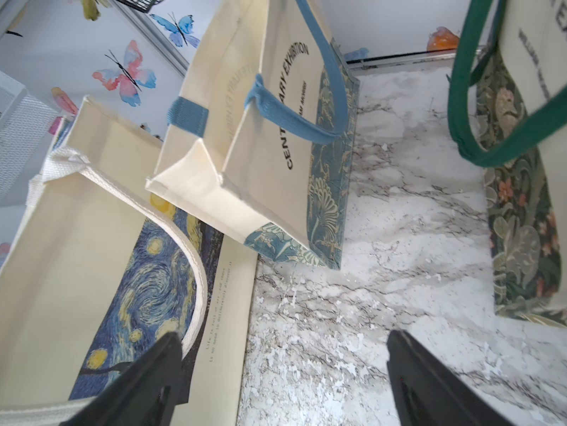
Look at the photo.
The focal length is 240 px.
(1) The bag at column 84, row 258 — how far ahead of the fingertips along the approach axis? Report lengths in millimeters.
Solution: 111
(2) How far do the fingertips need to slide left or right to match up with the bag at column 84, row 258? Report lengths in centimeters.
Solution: left: 18
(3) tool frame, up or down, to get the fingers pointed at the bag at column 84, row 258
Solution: down
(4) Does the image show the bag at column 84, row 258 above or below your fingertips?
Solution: above
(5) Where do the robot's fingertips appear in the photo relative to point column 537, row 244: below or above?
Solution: below
